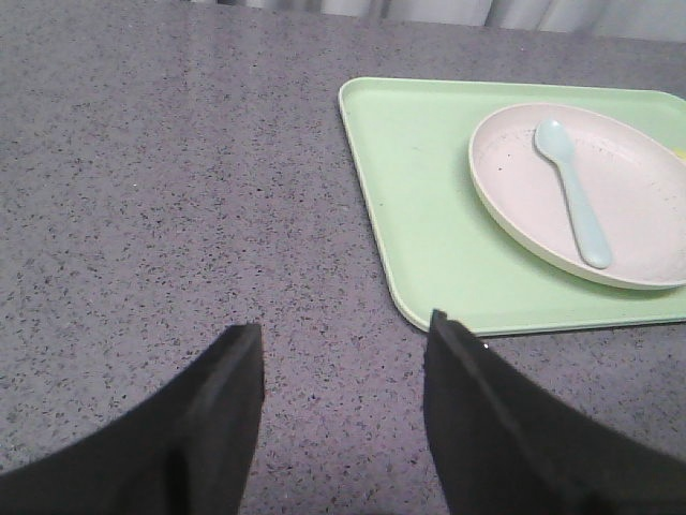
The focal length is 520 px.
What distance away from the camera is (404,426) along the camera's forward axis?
0.922 ft

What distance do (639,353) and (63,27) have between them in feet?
1.739

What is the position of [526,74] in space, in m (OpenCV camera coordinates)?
(0.194, -0.168, 0.561)

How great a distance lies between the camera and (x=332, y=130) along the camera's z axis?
1.442 feet

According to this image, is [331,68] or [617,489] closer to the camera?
[617,489]

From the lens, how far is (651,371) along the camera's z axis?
33.2 cm

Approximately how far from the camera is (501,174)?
1.402 feet

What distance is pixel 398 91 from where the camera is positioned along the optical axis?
489mm

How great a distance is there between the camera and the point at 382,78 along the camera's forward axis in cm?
48.0

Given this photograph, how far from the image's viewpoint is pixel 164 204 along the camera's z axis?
0.356 m

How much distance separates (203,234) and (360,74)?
0.248m

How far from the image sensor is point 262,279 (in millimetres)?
328

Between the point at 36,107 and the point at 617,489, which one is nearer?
the point at 617,489

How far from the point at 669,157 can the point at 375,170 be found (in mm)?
248

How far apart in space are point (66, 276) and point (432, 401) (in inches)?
10.38

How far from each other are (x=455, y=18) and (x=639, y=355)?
1.413 feet

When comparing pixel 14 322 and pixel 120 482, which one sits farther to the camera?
pixel 14 322

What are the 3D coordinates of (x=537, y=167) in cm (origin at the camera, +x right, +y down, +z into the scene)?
(16.2, -5.5, 44.1)

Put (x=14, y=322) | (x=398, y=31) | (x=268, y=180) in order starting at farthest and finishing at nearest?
(x=398, y=31) > (x=268, y=180) > (x=14, y=322)

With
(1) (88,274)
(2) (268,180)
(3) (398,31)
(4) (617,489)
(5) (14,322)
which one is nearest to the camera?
(4) (617,489)

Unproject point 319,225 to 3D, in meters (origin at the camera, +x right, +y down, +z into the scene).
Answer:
(-0.017, -0.005, 0.366)

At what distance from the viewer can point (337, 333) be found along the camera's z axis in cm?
31.2

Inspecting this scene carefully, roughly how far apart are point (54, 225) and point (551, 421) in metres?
0.330
